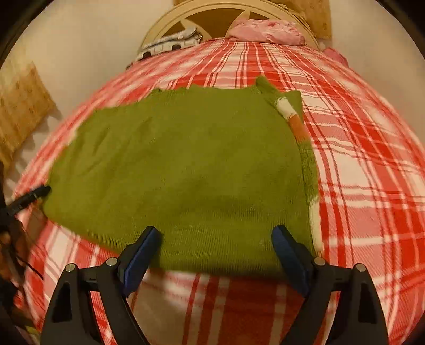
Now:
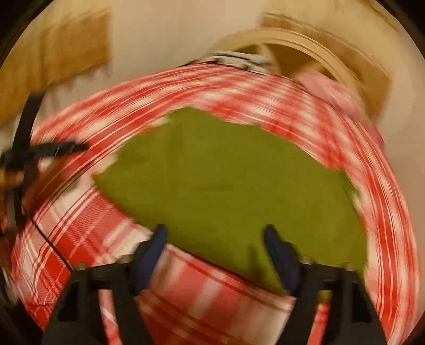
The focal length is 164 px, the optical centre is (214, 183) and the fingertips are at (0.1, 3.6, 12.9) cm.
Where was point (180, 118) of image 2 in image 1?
[91, 124]
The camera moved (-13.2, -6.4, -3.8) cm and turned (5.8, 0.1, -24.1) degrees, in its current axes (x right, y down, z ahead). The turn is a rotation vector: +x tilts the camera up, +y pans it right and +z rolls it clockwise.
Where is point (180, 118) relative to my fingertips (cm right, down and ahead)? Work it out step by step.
Same point in image 1: (91, 124)
Lens distortion: too large to triangulate
Estimated depth ~ 30.4 cm
Right of the camera ~ -6.7 cm
Down from the camera ~ -13.0 cm
Offset = (right, down, depth) - fingertips = (-6.7, -13.0, 30.4) - (0.1, 3.6, 12.9) = (-6.8, -16.6, 17.5) cm
Between the fingers? no
